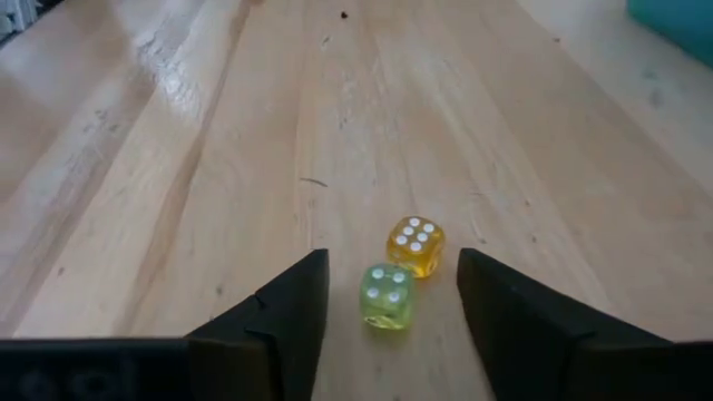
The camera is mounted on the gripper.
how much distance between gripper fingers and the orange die 1.1 centimetres
